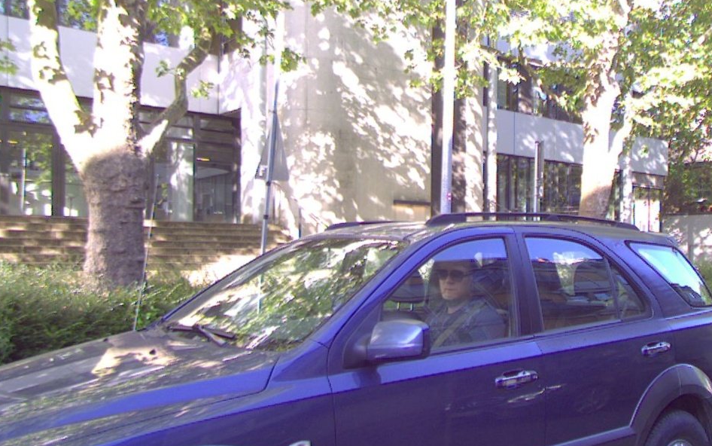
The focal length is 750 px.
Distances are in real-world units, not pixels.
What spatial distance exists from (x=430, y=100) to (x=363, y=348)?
56.5 feet

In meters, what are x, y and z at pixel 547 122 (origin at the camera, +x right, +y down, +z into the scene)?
(8.11, -4.10, 31.10)

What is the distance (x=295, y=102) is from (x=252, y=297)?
1653cm

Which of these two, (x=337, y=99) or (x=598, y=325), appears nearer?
(x=598, y=325)

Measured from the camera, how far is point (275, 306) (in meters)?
3.24

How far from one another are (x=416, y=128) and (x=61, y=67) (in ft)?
41.4

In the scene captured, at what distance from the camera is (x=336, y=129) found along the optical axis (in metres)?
19.4

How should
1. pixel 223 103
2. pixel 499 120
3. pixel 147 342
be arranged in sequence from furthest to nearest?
1. pixel 499 120
2. pixel 223 103
3. pixel 147 342

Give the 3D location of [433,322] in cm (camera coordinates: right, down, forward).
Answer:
(39, 48, 369)

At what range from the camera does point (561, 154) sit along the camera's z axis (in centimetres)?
3153

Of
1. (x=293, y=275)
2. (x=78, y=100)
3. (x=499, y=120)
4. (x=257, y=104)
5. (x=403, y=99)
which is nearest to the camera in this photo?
(x=293, y=275)

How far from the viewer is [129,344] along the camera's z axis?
9.97ft

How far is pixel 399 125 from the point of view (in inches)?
805

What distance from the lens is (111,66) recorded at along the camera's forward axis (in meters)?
8.86

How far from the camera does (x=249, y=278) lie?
3695 millimetres

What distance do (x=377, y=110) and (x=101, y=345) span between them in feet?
57.1

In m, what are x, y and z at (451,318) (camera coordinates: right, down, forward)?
(0.47, 0.45, 3.61)

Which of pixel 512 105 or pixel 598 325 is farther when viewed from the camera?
pixel 512 105

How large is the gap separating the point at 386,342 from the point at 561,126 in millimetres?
28909

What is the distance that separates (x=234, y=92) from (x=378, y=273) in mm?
19638

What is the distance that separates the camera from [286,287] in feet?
10.6

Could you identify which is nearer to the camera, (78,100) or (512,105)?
(78,100)

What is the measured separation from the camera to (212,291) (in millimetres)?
3723
